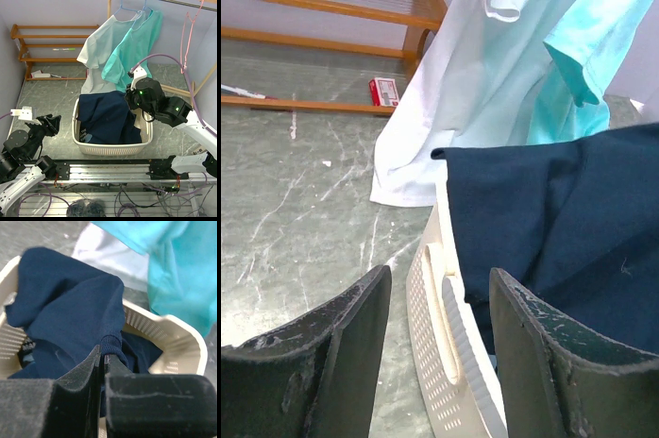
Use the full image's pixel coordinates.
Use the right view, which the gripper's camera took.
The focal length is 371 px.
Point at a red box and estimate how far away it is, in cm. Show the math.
Location: (384, 92)
Opposite edges: (371, 92), (397, 92)
Size in pixels = 397 - 371 = 26 px
Actual size: about 4.5 cm
Depth = focal length * actual size / size in pixels = 371 * 4.5 / 26 = 64.2 cm
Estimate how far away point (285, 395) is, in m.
0.054
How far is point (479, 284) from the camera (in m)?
0.305
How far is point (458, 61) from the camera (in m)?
0.471
